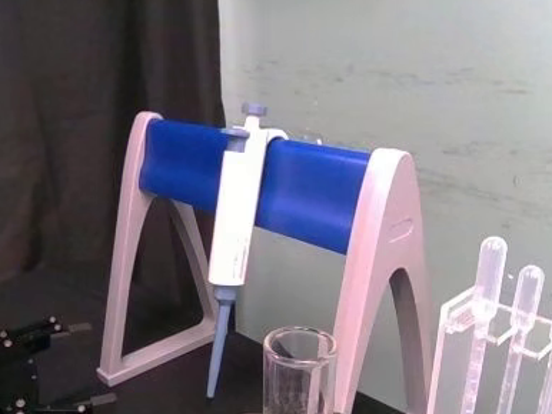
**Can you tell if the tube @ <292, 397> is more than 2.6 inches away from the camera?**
yes

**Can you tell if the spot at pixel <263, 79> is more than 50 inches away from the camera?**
no

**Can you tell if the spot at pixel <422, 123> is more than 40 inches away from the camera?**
no

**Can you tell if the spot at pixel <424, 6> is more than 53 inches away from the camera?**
no

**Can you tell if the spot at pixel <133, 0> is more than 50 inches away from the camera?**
no

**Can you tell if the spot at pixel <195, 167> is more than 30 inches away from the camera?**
no

